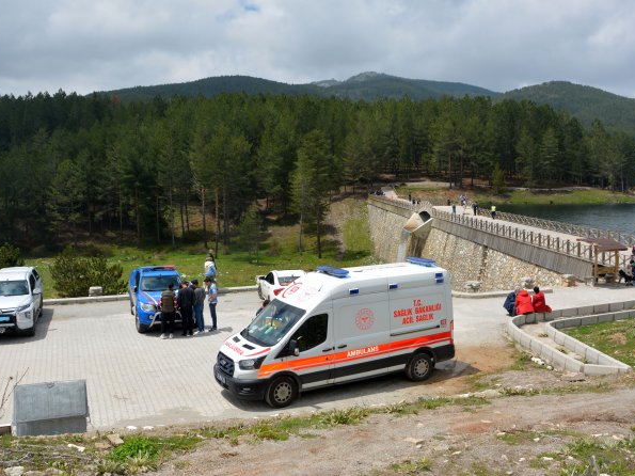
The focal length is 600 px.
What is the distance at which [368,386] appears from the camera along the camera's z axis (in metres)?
13.8

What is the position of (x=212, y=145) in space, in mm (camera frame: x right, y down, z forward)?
(-11357, -10050, 66394)

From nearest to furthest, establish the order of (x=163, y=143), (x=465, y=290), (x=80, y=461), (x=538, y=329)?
(x=80, y=461)
(x=538, y=329)
(x=465, y=290)
(x=163, y=143)

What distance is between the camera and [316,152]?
64.4 m

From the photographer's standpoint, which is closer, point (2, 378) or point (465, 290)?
point (2, 378)

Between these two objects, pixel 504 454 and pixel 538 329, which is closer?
pixel 504 454

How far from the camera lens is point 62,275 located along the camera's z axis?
3091 cm

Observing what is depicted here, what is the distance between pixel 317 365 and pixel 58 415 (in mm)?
4958

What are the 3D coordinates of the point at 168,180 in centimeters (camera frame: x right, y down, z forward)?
(-1671, -640, 6858)

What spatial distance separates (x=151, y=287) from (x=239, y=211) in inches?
2123

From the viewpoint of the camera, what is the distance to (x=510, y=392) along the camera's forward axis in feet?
40.3

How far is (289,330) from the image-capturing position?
1256cm

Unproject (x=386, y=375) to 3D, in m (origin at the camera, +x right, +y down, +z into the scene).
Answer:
(1.63, 3.22, 14.14)

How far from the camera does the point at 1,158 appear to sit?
7941 centimetres

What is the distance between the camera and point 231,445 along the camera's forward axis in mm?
9233

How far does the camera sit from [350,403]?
12.7m

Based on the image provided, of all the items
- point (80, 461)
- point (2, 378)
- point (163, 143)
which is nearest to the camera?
point (80, 461)

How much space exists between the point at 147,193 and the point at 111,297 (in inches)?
1958

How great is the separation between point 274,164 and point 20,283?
5423 cm

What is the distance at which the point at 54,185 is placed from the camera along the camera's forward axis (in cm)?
7042

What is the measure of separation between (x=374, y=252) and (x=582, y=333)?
4667 cm

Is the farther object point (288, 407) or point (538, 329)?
point (538, 329)

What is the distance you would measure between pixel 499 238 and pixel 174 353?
27231 mm
